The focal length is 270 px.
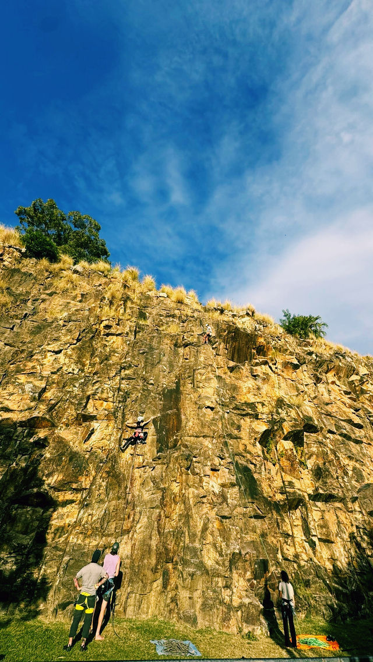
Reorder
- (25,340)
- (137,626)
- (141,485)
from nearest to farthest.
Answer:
(137,626)
(141,485)
(25,340)

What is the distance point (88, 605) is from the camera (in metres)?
6.86

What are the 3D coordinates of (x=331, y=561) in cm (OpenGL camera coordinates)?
(588, -938, -1111)

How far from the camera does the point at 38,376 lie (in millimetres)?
11484

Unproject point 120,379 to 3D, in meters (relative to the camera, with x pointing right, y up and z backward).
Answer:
(-3.08, -2.30, -12.83)

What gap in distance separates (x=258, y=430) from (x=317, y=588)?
591 centimetres

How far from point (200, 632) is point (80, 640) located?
342 centimetres

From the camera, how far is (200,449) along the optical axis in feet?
38.7

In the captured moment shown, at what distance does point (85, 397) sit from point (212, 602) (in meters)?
8.28

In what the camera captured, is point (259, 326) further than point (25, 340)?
Yes

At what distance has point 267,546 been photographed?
1043 cm

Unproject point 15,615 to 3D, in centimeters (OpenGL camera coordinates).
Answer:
(-467, -777, -746)

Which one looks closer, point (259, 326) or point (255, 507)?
point (255, 507)

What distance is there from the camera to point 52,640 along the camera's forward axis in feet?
21.8

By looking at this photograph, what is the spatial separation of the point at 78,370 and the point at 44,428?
2764 millimetres

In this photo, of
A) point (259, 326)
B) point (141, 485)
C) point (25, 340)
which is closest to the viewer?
point (141, 485)

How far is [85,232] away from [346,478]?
28.8m

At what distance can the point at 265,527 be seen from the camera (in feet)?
35.6

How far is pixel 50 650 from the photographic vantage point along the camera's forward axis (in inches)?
245

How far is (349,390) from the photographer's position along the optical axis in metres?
18.6

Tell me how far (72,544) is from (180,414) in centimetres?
599

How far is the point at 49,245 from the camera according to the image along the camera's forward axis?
51.6ft
